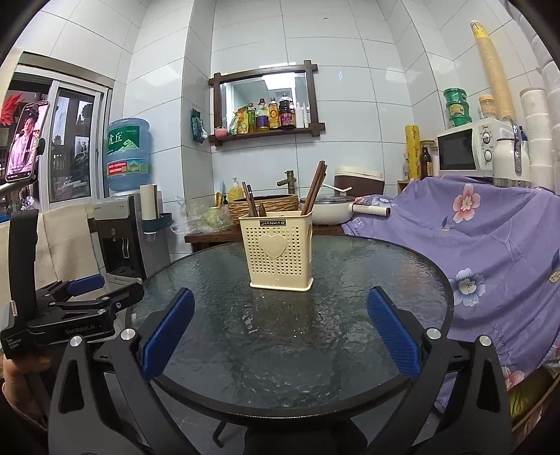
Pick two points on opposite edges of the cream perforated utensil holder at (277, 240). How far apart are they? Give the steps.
True size: about 13.5 cm
Opposite edges: (245, 253), (310, 250)
Apparent size = sqrt((310 - 245)^2 + (253 - 250)^2) = 65 px
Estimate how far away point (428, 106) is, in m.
0.974
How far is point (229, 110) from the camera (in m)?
1.359
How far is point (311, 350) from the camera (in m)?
0.254
